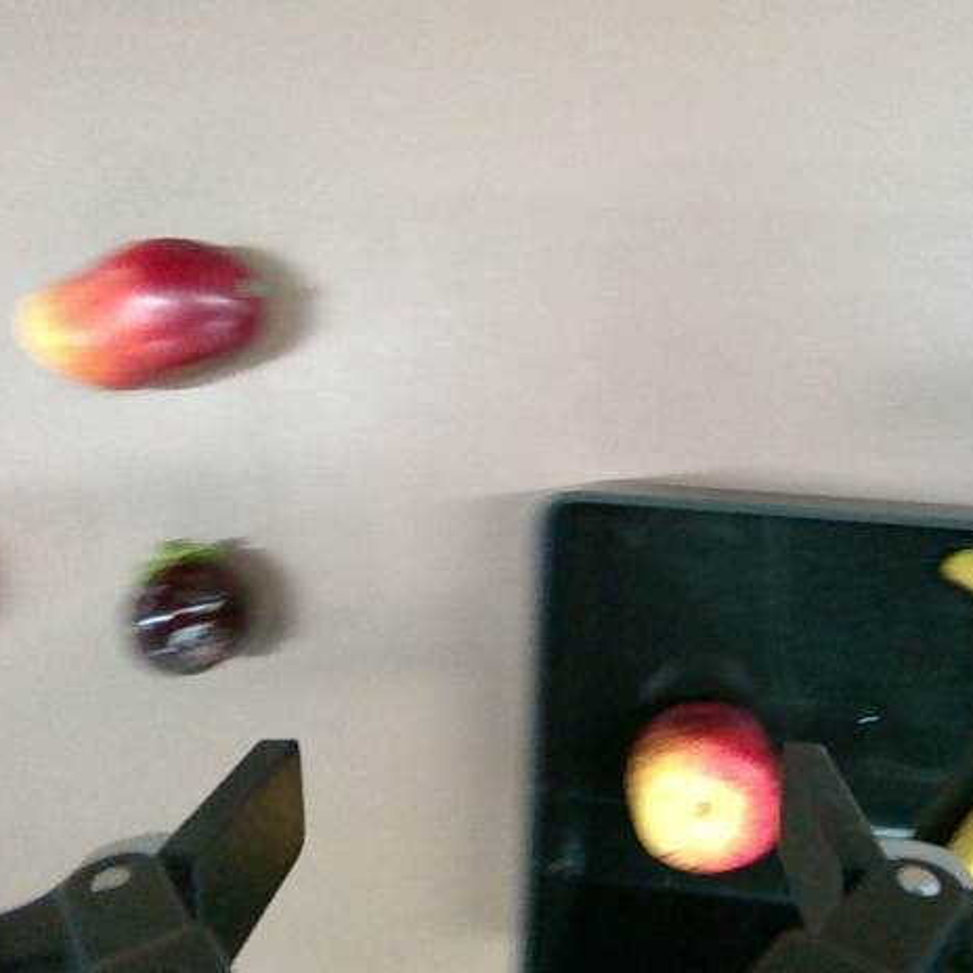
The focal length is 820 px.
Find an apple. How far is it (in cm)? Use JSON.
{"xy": [703, 768], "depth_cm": 36.3}
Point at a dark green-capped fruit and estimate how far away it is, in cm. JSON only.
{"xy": [191, 600], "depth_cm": 39.9}
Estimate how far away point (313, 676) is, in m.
0.450
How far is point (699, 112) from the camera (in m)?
0.388
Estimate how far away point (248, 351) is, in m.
0.427
